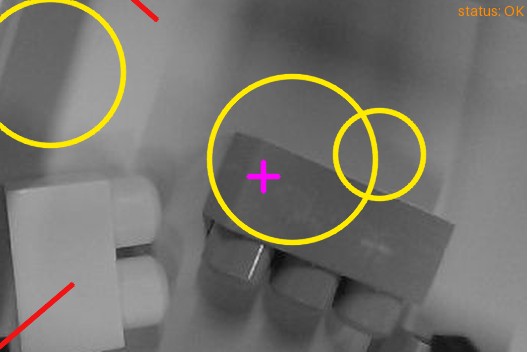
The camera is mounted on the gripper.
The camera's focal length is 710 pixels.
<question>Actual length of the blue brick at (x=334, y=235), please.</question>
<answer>10.0cm</answer>
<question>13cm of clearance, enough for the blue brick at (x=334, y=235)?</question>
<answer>yes</answer>
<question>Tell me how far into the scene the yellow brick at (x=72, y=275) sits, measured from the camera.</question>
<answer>25.7cm</answer>
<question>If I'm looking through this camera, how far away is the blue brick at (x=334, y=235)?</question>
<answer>28.2cm</answer>
